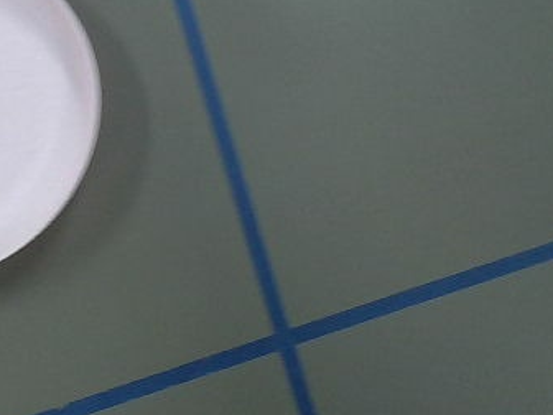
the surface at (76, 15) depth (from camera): 47.3 centimetres
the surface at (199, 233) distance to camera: 45.9 centimetres
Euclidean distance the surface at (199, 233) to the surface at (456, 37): 20.5 centimetres
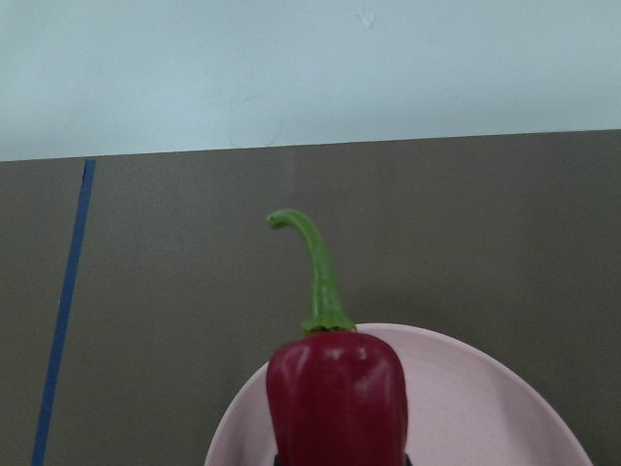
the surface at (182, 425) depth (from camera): 29.0 centimetres
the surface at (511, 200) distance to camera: 26.2 centimetres
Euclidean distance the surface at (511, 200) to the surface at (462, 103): 15.6 centimetres
